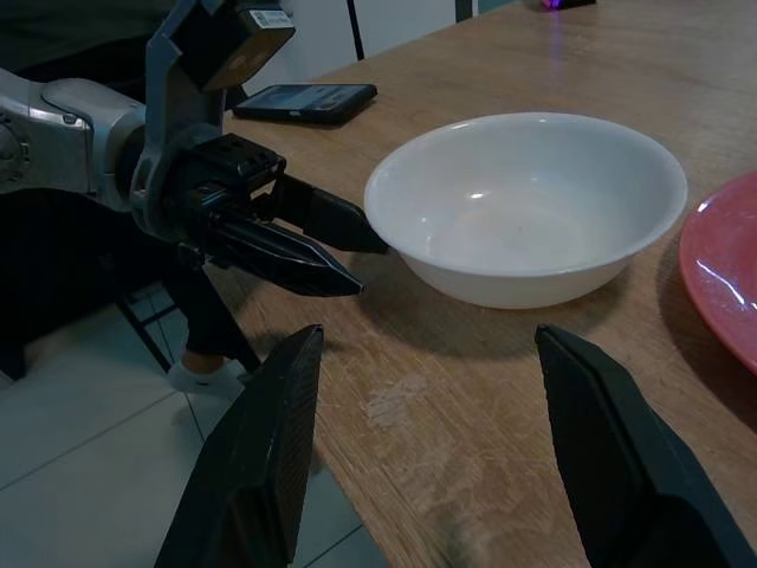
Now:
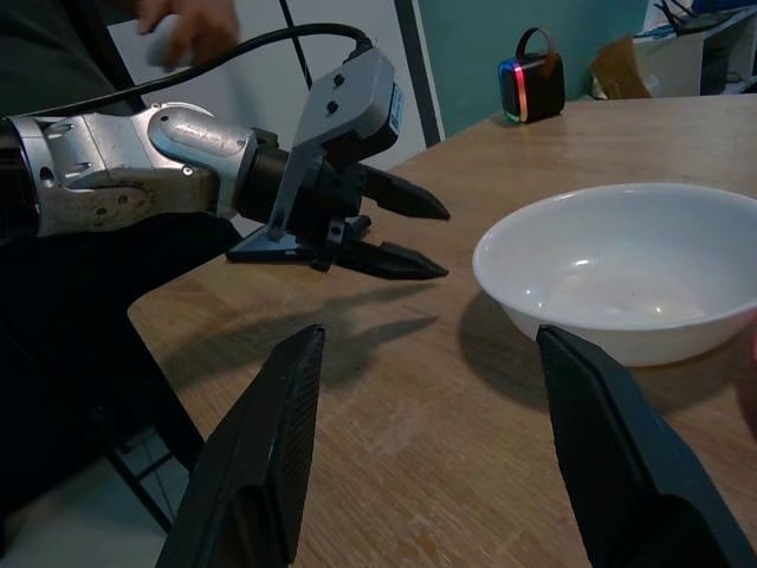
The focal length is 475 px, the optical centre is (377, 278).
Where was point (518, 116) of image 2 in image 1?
[551, 1]
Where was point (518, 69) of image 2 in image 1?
out of view
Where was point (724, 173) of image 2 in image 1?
[734, 80]
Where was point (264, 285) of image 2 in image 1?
[265, 142]
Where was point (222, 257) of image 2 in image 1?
[228, 113]
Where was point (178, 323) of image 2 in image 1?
hidden
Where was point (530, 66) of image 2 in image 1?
out of view
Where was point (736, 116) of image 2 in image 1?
out of view
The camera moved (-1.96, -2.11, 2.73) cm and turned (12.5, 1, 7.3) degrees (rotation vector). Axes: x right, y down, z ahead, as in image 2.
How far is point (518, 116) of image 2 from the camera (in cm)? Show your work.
Match in image 1: (551, 1)
Lens distortion: small
With the camera's turn undone = (551, 1) rotated by (-12.5, -1, -7.3) degrees = (499, 110)
Parallax in x = 499 - 518 = -19 px
Pixels from centre = 499 - 377 = 122 px
Depth = (focal length * move right - pixels from centre * move ahead) / parallax = (475 * (-1.96) - 122 * 2.73) / (-19) = (-931 - 333.06) / (-19) = -1264.06 / (-19) = 66.5 cm
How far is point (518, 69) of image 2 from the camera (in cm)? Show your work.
Match in image 1: out of view, so can't triangulate
Depth by eye ≈ 62.6 cm
